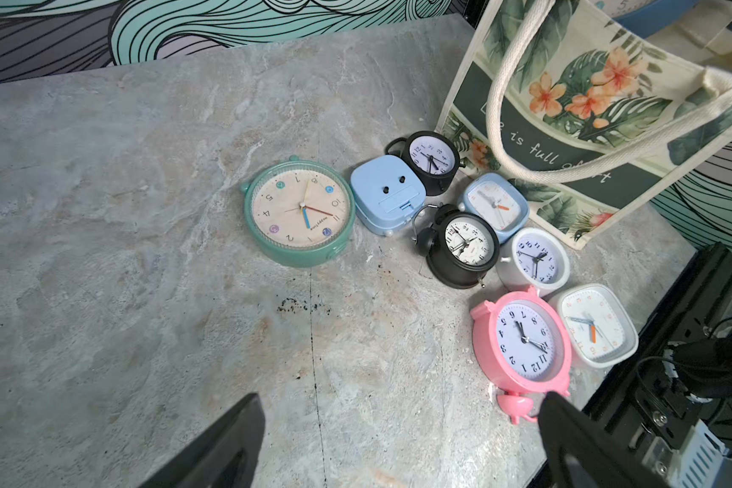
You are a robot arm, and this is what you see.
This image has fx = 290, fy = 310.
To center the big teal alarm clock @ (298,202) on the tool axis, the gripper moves 125 millimeters to the left and 31 millimeters down.
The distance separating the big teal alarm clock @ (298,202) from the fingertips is 294 millimeters.
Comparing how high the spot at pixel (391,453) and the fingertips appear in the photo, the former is lower.
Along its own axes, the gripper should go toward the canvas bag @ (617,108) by 221 millimeters to the right and 68 millimeters up.
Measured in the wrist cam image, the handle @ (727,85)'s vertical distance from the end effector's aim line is 88 millimeters up.
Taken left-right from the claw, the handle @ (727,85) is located 272 millimeters to the right.
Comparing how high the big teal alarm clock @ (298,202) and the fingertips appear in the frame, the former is higher.
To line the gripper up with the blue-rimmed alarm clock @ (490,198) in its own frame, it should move 130 millimeters to the right and 52 millimeters down.
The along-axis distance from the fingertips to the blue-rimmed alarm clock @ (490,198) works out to 336 millimeters.
